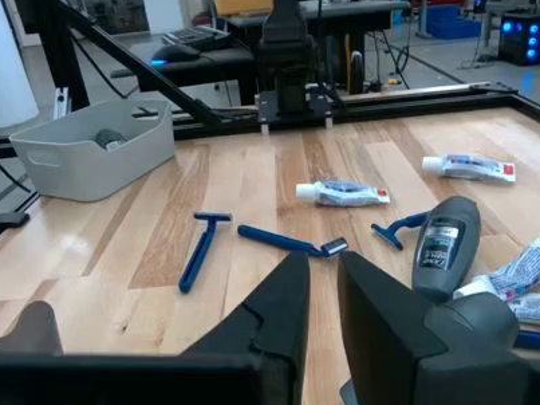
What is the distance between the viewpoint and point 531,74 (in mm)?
4021

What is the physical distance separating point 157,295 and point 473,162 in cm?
37.5

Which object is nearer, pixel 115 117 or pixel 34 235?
pixel 34 235

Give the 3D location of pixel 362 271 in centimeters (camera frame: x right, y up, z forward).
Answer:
(1.9, -1.4, 9.0)

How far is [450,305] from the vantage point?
0.903ft

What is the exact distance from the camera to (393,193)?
1.619ft

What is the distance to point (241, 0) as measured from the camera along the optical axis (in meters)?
1.195

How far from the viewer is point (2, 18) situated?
4.231 metres

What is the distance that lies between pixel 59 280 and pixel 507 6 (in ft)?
17.612

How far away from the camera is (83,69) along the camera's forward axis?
75.1 cm

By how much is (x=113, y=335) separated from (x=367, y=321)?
304 mm

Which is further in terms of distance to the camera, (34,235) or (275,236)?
(34,235)

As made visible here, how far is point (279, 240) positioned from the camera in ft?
1.378

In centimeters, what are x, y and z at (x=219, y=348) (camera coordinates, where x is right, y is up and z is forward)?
(-0.7, -2.0, 6.1)

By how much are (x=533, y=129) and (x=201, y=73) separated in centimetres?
77.6

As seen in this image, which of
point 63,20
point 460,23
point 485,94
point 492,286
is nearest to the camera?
point 492,286

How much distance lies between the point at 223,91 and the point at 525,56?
4.265 metres

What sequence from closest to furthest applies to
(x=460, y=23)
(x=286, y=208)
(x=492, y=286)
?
(x=492, y=286) → (x=286, y=208) → (x=460, y=23)

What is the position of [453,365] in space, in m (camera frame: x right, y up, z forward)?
(0.023, -0.021, 0.055)

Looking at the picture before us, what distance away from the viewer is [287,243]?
41.4 centimetres

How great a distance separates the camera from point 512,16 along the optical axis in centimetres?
422.2

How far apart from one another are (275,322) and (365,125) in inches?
27.01

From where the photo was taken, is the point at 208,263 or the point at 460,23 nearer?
the point at 208,263
